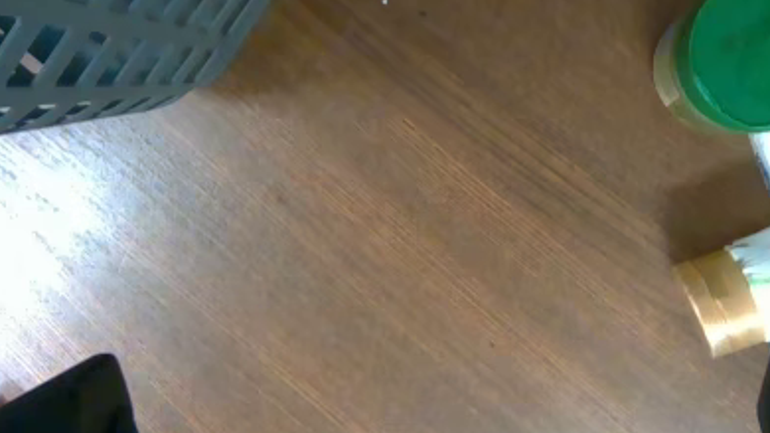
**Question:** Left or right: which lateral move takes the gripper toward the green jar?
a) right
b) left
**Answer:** a)

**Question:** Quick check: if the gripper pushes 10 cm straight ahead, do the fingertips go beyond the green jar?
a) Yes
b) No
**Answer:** b)

